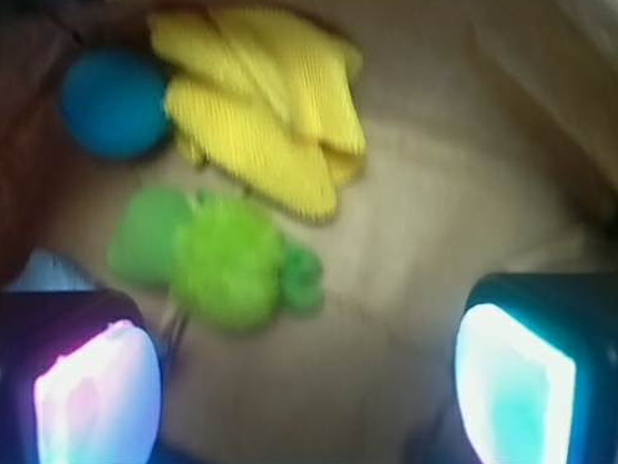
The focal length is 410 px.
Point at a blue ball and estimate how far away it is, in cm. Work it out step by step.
Pixel: (111, 90)
Edge pixels: (114, 50), (114, 159)
Apparent size = 159 − 50 = 109 px
Real size ≈ 4.0 cm
Distance = focal length × real size / apparent size = 410 × 4.0 / 109 = 15.0 cm
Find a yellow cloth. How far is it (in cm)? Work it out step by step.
Pixel: (258, 97)
Edge pixels: (253, 6), (262, 192)
Apparent size = √((262 − 253)² + (192 − 6)²) = 186 px
Real size ≈ 6.7 cm
Distance = focal length × real size / apparent size = 410 × 6.7 / 186 = 14.8 cm
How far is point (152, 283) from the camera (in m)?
0.140
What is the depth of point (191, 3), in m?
0.143
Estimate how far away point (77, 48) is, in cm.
15.6
